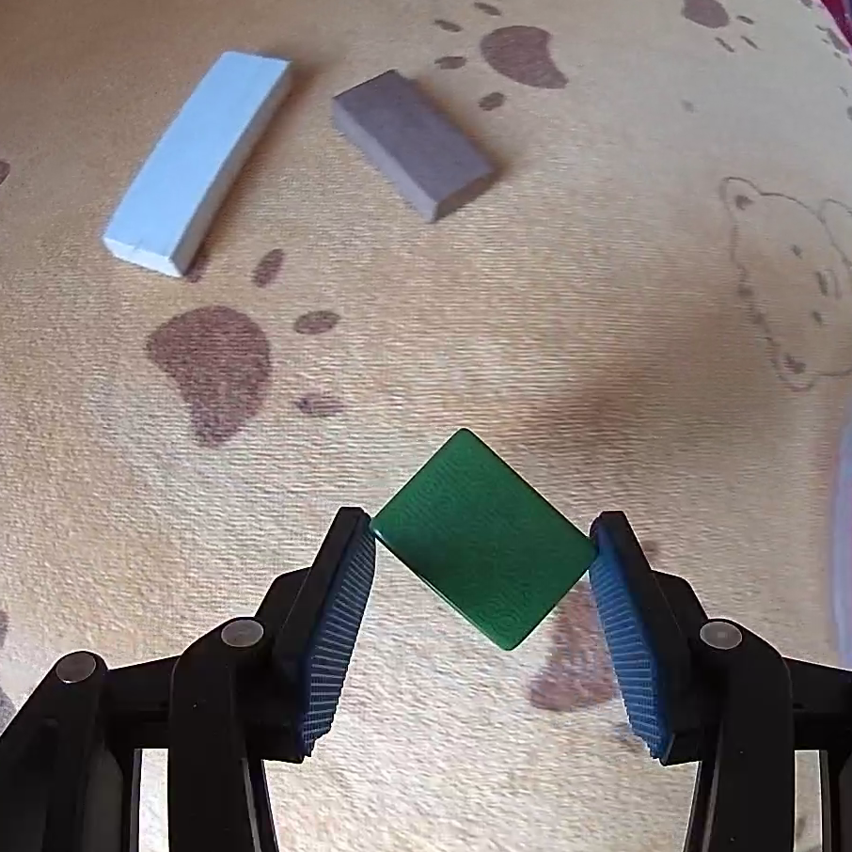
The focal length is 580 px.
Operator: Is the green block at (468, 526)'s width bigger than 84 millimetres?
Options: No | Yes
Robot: No
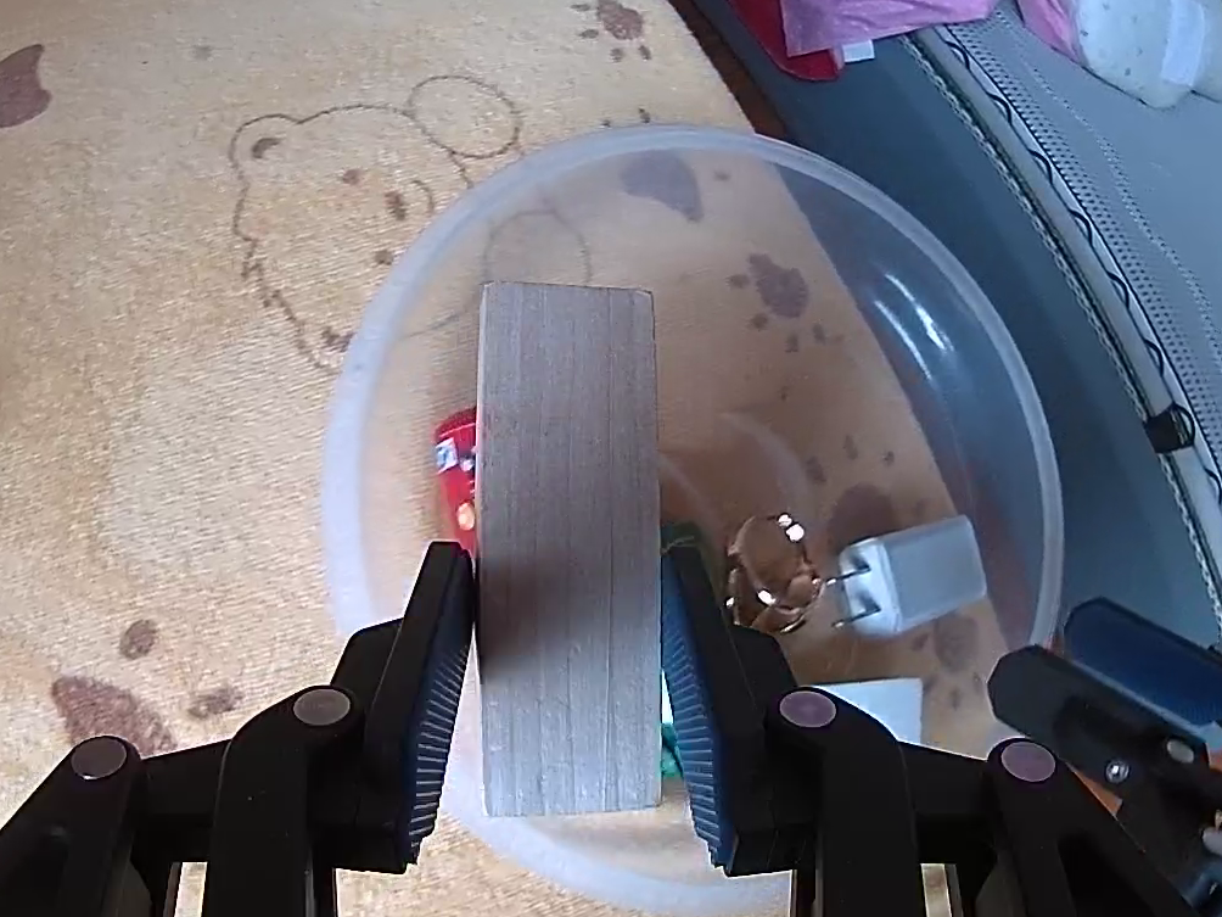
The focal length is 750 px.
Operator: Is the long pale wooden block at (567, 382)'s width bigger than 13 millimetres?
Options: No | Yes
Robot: Yes
